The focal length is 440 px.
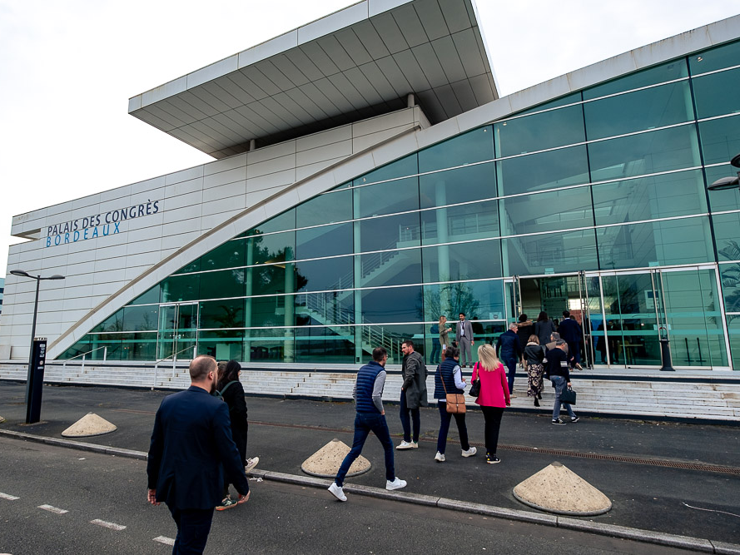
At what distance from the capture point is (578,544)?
14.6 feet

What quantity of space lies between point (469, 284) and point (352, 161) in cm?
784

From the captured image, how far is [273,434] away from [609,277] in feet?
38.3

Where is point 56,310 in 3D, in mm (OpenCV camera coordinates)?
(-19950, 2119, 28084)

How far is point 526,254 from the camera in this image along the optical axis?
52.2ft

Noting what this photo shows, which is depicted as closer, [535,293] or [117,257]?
[535,293]

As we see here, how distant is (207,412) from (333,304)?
15.9 m

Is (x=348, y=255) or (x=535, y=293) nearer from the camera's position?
(x=535, y=293)

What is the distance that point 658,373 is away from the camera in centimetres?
1248

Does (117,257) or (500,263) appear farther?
(117,257)

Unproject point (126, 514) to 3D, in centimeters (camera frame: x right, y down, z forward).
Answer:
(-293, 286, 533)

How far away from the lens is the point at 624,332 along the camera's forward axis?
1405 centimetres

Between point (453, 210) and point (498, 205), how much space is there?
5.71 ft

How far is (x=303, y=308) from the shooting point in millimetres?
19831

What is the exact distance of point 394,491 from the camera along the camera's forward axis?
5859 millimetres

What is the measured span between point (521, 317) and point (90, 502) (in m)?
12.3

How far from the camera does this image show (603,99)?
15.6 metres

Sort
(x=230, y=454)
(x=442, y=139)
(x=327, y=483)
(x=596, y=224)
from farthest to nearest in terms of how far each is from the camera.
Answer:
(x=442, y=139), (x=596, y=224), (x=327, y=483), (x=230, y=454)

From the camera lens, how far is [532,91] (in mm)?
16510

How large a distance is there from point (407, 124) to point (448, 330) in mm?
9249

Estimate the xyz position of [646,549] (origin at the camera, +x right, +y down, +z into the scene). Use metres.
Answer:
(2.72, 2.67, 4.33)

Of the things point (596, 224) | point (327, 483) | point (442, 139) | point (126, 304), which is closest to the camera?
point (327, 483)

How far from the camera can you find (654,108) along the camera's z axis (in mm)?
14842
